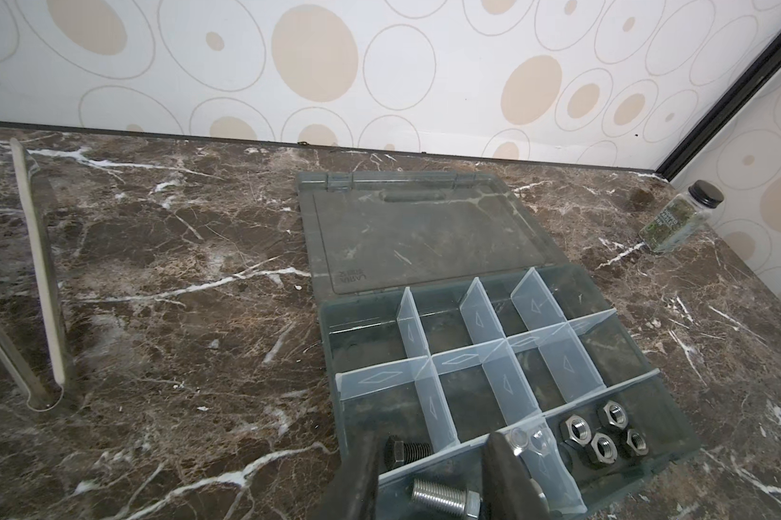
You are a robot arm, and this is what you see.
(1) quick one: does the silver nut at (574, 428) have to move left or right to line up with the gripper?
Solution: left
(2) if the gripper stays where it is, does the black screw have to go left to line up with it? (yes/no)
Solution: No.
(3) If the fingertips moved straight toward the black nut at (634, 445) and could travel 50 centimetres, would they reach it? (yes/no)
Solution: Yes.
(4) in this photo, which way does the grey organizer box at (460, 354) have to slide to end up at the black nut at (634, 445): right or left?
Solution: right
